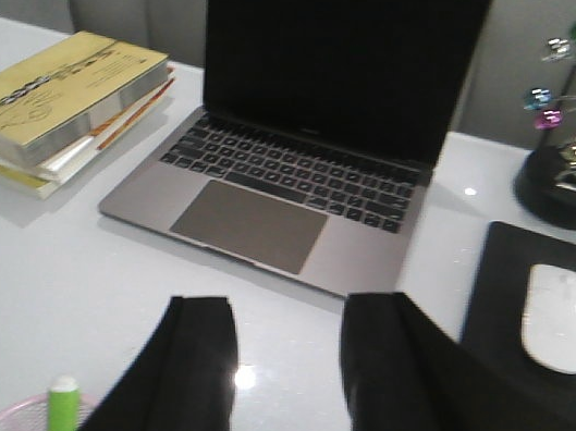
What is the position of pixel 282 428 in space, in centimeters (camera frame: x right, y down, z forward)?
(-0.4, 15.3, 39.6)

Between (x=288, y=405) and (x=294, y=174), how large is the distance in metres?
0.256

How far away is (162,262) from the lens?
500 mm

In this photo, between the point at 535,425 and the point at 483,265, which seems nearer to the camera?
the point at 535,425

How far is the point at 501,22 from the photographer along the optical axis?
741 millimetres

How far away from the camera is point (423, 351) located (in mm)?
90

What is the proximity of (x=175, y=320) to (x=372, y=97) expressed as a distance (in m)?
0.520

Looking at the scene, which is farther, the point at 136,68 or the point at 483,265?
the point at 136,68

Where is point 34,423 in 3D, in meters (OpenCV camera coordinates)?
(-0.143, 0.117, 0.308)

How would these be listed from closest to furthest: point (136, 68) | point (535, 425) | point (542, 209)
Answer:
point (535, 425)
point (542, 209)
point (136, 68)

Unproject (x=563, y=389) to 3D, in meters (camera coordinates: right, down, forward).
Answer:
(0.212, 0.133, 0.429)

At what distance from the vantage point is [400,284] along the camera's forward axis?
0.496m

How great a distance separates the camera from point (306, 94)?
61.2 centimetres

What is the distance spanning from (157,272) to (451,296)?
0.266 metres

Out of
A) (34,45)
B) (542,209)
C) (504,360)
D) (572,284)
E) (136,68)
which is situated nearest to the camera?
(504,360)

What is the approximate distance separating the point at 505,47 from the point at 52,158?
0.611 m

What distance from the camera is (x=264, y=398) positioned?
411 millimetres

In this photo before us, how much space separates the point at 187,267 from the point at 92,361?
4.56 inches

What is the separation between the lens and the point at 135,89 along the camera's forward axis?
2.014 ft

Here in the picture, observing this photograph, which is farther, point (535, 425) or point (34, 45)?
point (34, 45)

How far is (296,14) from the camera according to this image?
1.866ft

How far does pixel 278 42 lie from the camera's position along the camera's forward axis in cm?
59.3

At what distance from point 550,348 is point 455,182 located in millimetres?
220
